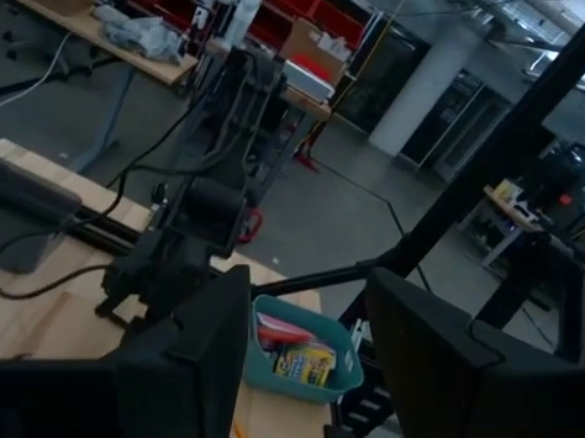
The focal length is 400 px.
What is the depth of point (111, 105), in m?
2.38
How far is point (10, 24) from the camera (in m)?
3.50
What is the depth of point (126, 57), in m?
1.93
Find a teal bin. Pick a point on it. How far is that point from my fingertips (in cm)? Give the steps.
Where the fingertips would meet: pixel (314, 289), depth: about 11.0 cm
Teal bin: pixel (344, 378), depth: about 69.6 cm
Ahead = object depth - fingertip depth = 69.6 - 11.0 = 58.6 cm
Right of the fingertips: about 10.7 cm
Down from the fingertips: about 25.8 cm
Total distance = sqrt(ahead^2 + right^2 + down^2) = sqrt(58.6^2 + 10.7^2 + 25.8^2) = 64.9 cm
